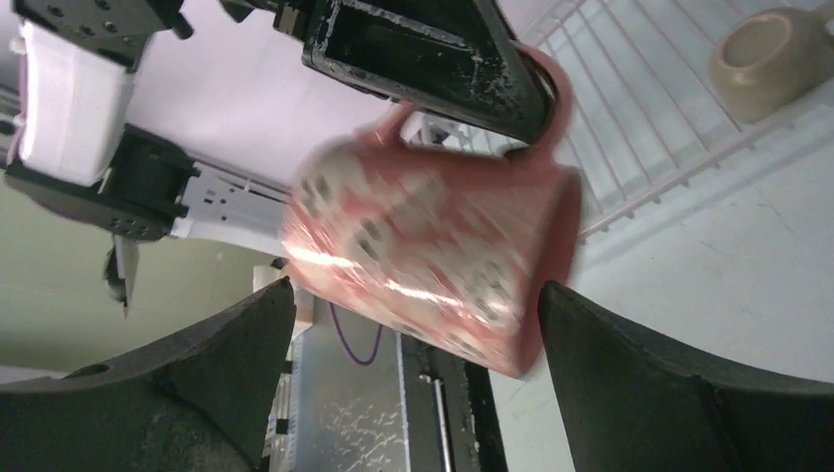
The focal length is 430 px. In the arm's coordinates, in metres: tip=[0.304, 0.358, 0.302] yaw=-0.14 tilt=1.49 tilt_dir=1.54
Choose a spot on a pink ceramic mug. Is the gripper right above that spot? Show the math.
Pink ceramic mug: at (430, 233)
Spot straight below the gripper: (722, 389)
Offset right in the image ≈ 0.008 m, after correcting for the viewing angle (in raw pixels, the point is left of the landing spot)
Offset up in the image ≈ 0.016 m
Image right, in the arm's axes = (cos(yaw), sin(yaw)) = (cos(-0.14), sin(-0.14)) = (0.990, -0.140)
Image up, in the arm's axes = (-sin(yaw), cos(yaw)) = (0.140, 0.990)
Move = offset right × image right + offset up × image up = 0.008 × (0.990, -0.140) + 0.016 × (0.140, 0.990) = (0.010, 0.015) m
Target = tip + move = (0.304, 0.358) + (0.010, 0.015) = (0.314, 0.373) m
Length of the move = √(0.010² + 0.015²) = 0.018 m
Lined up (within 0.02 m)? 0.018 < 0.02, so yes
